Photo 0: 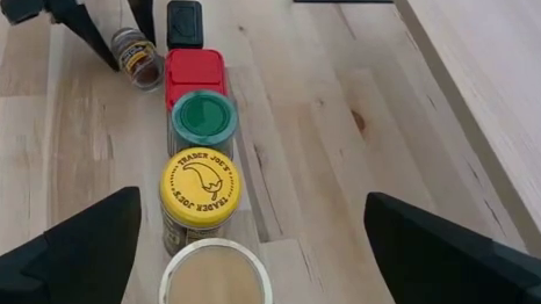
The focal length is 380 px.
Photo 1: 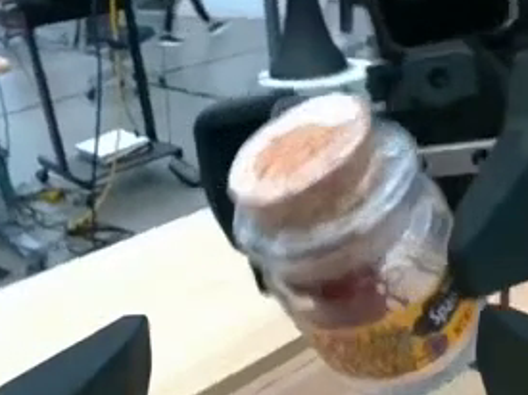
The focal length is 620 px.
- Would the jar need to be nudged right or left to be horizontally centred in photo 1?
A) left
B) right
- A
